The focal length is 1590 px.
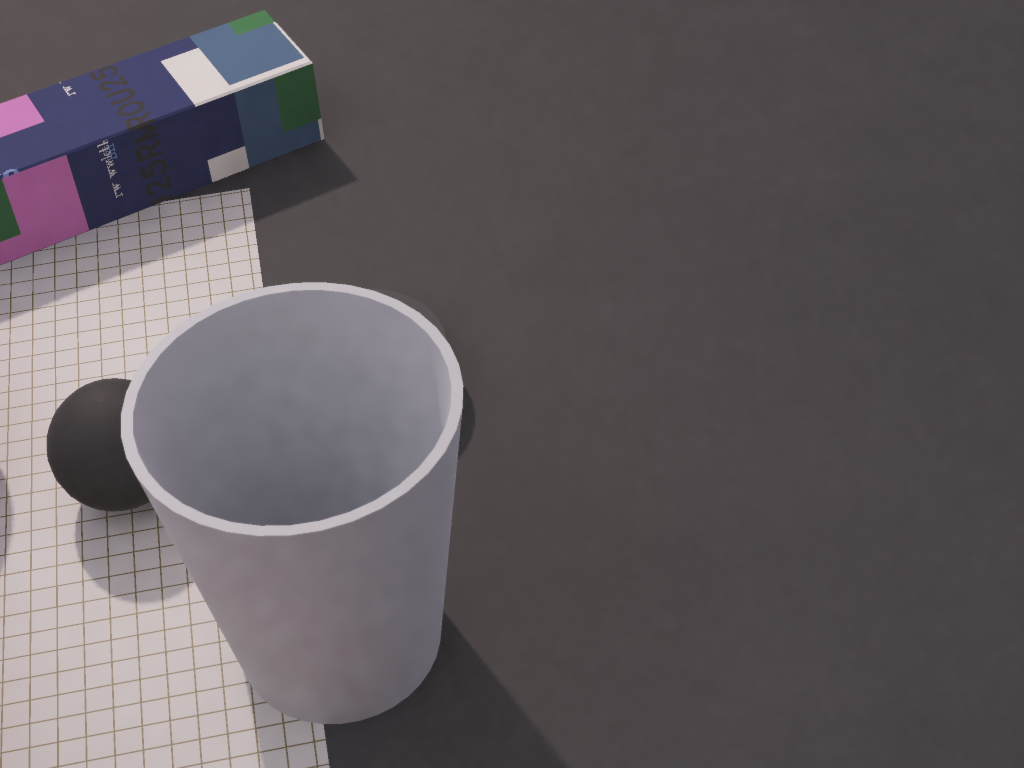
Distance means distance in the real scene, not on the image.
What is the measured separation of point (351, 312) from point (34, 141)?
0.715 ft

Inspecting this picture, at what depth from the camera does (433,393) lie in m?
0.429

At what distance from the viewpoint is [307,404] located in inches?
18.04

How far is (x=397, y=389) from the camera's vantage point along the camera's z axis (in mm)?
445

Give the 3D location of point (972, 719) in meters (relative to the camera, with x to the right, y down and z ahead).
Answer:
(0.132, 0.096, 0.456)

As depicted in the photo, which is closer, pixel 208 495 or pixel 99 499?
pixel 208 495

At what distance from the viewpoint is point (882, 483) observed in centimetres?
51.6

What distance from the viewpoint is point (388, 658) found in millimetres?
440

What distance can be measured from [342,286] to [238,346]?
0.111 ft

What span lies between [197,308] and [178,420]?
159 millimetres

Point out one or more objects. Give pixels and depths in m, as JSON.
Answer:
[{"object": "cup", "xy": [300, 450], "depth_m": 0.469}]

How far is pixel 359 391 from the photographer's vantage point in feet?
1.486

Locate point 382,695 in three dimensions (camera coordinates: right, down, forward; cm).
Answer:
(-3.7, 8.9, 45.6)

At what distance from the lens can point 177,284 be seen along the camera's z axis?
0.592 m

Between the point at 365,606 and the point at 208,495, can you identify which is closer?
the point at 365,606

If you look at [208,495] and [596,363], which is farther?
[596,363]

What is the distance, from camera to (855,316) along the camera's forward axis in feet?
1.865

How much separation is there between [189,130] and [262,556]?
0.895 ft
